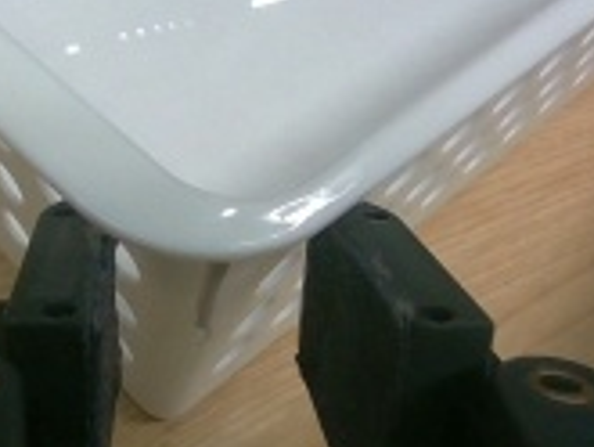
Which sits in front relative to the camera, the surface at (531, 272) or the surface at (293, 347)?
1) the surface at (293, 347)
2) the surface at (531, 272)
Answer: 1
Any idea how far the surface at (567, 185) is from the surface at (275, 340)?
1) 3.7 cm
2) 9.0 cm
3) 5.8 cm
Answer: 2
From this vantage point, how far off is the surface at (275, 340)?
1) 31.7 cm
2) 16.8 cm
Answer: 2
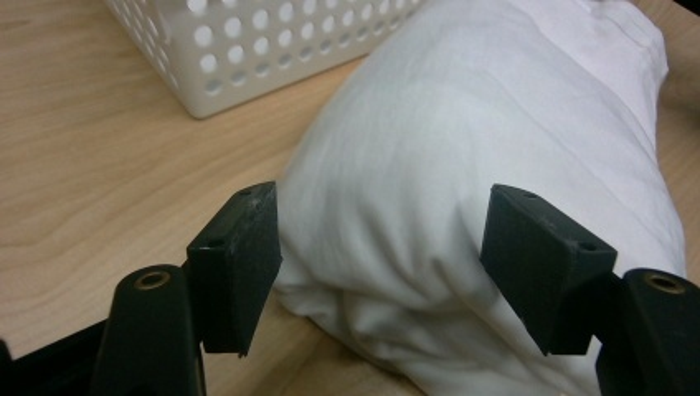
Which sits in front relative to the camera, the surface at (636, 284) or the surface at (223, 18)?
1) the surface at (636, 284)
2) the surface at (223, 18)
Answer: 1
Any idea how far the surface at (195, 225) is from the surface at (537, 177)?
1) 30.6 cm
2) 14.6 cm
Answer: 2
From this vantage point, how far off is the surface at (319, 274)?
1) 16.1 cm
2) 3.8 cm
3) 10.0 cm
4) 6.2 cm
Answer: 3
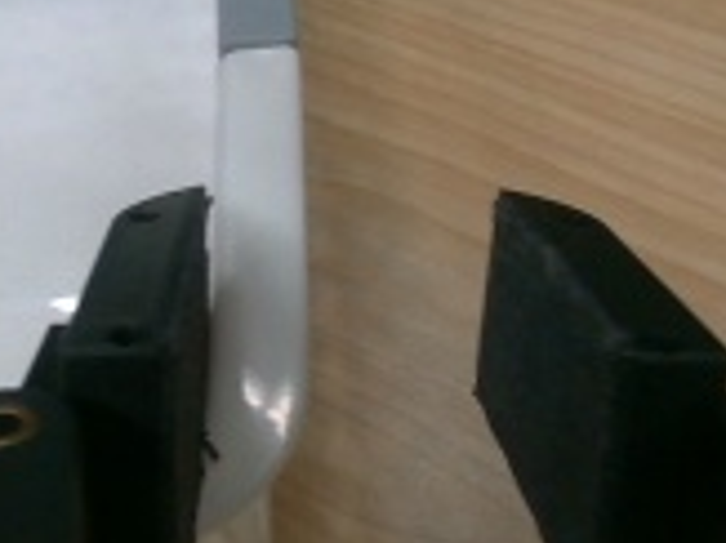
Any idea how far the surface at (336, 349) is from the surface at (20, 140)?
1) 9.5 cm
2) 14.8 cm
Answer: 1
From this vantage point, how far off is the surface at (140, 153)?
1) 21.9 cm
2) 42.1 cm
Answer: 1
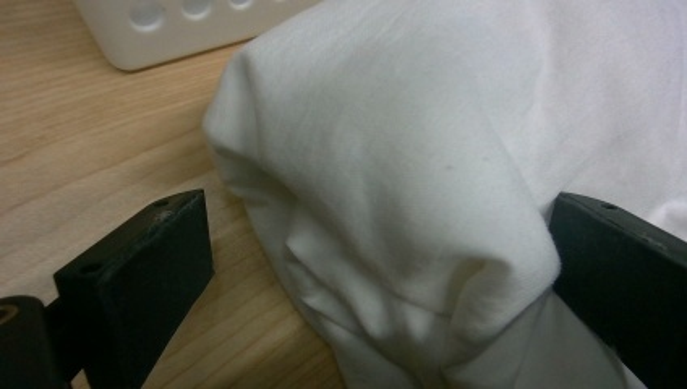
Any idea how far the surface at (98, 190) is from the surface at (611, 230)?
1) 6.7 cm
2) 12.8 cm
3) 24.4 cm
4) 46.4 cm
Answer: 2
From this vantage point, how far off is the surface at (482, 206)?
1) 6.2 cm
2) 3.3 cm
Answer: 1
